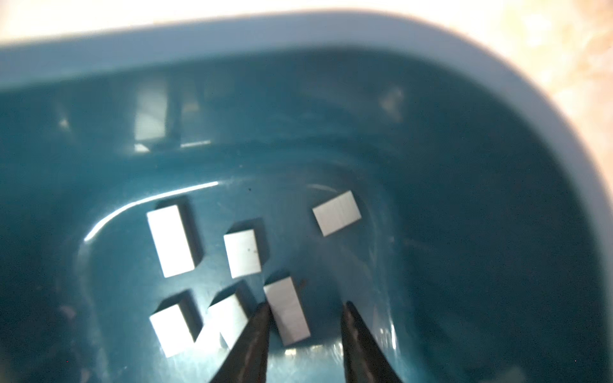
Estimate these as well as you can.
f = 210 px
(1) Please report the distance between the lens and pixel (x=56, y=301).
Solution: 80mm
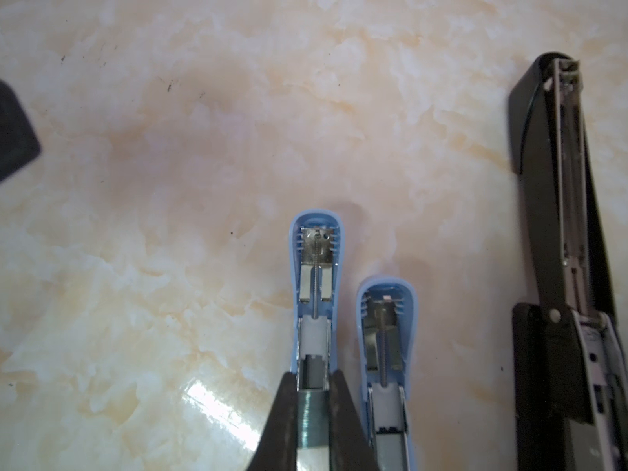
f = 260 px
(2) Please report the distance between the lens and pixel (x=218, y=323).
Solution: 154mm
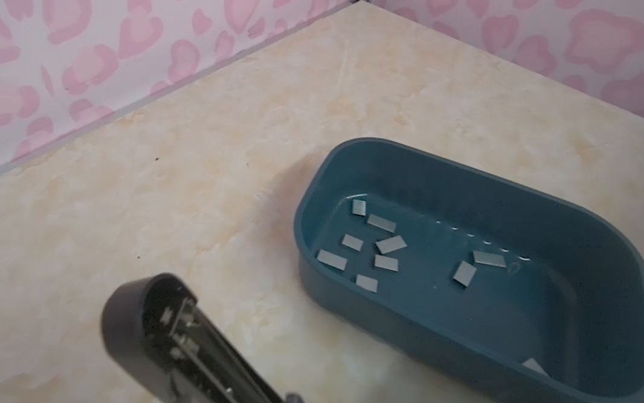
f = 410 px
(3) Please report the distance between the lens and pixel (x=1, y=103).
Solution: 384mm
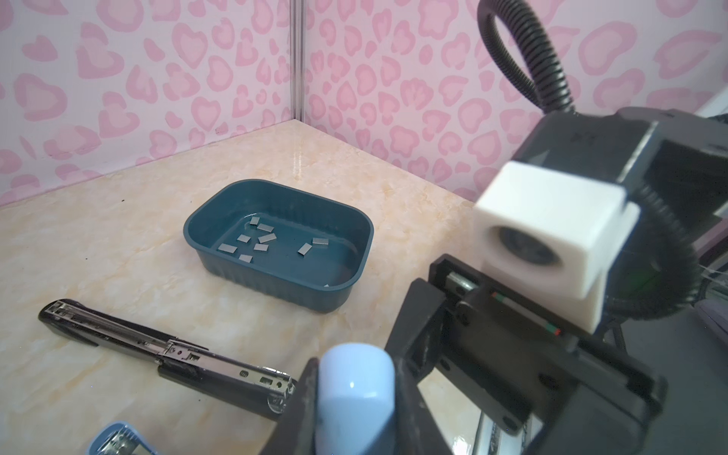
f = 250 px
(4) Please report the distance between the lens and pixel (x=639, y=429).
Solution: 84mm
